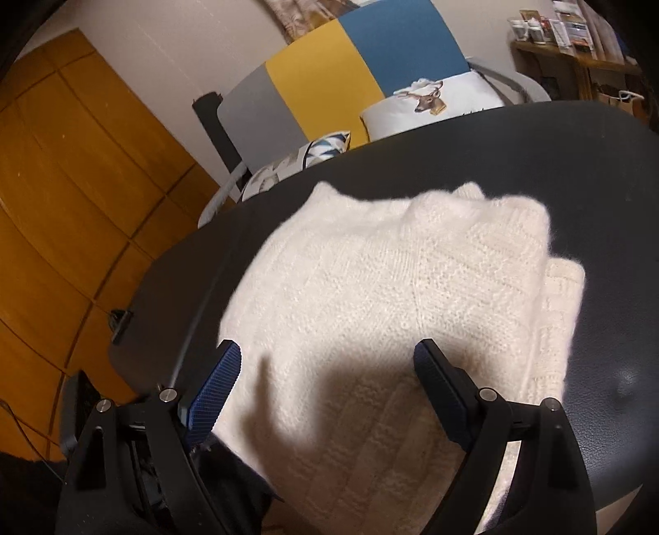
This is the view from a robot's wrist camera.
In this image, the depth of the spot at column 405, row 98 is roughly 68.5 cm.
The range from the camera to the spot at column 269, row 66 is 81.0 cm.
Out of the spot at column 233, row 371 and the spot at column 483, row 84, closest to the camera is the spot at column 233, row 371.
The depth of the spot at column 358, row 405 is 12.7 cm.
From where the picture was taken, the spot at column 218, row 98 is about 105.5 cm away.
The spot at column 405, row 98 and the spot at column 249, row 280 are 83.6 cm apart.
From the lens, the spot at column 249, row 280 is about 22.3 cm away.
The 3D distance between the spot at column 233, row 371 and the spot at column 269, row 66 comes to 120.2 cm.
